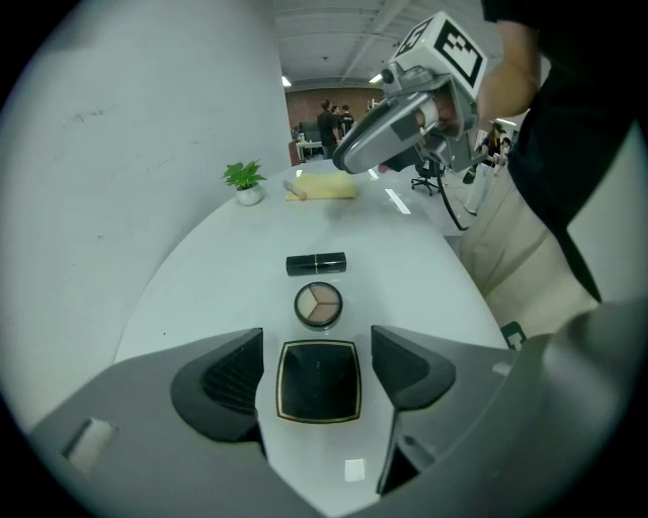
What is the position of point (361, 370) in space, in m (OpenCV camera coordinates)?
(0.038, 0.103, 0.116)

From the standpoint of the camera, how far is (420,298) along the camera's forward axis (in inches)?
6.17

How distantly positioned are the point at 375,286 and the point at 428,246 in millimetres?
125

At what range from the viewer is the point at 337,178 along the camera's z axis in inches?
14.86

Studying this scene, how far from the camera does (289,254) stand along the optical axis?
0.221 metres

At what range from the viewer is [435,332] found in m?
0.128

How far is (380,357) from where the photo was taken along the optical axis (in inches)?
2.82

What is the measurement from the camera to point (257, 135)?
2.256ft

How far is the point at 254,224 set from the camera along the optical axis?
0.937 feet

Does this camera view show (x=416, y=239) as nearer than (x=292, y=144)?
Yes

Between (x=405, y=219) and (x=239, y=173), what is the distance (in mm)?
357

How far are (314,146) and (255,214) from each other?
3.800 metres

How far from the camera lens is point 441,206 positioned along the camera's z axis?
6.817 feet

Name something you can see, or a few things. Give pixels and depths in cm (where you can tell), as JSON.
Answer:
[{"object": "black lipstick tube", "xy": [316, 264], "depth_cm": 18.0}, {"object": "round eyeshadow pot", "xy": [319, 305], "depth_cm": 14.9}, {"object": "black square compact", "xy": [319, 381]}]

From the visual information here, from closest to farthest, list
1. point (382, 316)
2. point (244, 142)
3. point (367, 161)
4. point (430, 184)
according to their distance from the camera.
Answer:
point (367, 161), point (382, 316), point (244, 142), point (430, 184)

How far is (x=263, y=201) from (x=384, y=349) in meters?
0.377

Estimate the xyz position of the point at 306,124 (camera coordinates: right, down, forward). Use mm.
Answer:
(-320, -3176, 2985)

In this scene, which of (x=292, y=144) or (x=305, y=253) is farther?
(x=292, y=144)
